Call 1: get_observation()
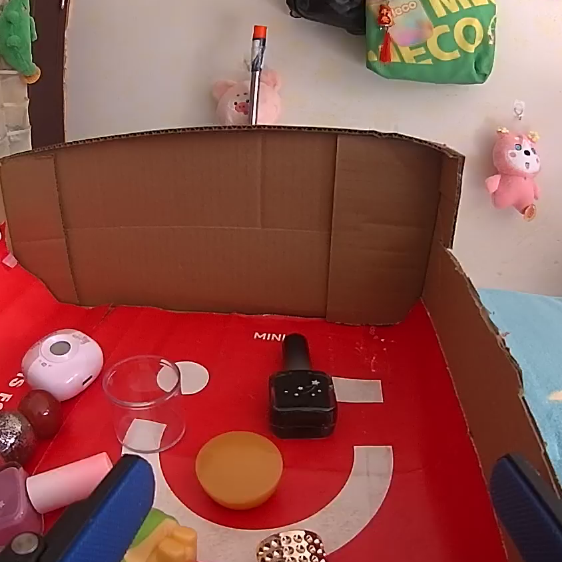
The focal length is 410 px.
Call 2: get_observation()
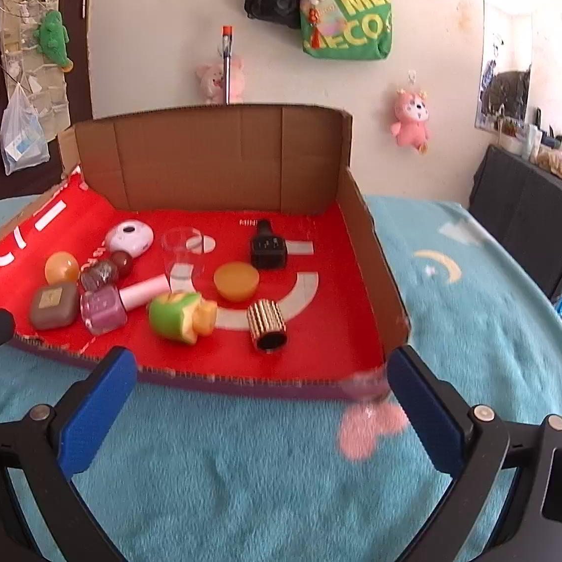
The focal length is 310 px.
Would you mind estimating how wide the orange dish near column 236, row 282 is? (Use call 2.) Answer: About 3.7 centimetres
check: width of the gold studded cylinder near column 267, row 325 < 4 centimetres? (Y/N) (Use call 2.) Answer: Y
